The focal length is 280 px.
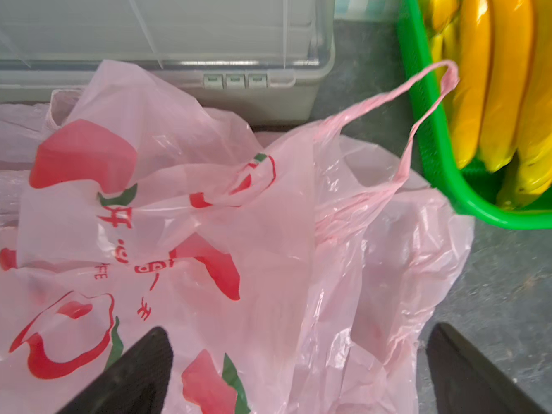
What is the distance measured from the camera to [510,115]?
243mm

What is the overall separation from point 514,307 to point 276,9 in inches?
14.86

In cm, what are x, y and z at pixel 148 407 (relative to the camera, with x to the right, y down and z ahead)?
(-3.9, 5.8, 9.1)

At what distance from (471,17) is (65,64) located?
38.8cm

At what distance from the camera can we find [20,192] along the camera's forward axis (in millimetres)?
268

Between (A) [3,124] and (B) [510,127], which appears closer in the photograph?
(B) [510,127]

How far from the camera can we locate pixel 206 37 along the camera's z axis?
0.221 meters

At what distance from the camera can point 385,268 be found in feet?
0.828

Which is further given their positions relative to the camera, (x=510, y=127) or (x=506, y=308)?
(x=506, y=308)

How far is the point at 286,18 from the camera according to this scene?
0.207 meters

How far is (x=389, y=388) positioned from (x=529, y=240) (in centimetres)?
26.7

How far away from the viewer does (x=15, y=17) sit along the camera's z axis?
0.210 metres

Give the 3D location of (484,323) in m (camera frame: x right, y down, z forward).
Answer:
(0.233, 0.121, 0.294)

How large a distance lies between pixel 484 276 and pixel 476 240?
40 millimetres

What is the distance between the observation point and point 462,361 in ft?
0.246

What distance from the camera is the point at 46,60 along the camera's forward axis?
241 mm

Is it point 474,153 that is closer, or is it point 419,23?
point 474,153

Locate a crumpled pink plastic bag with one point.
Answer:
(239, 239)
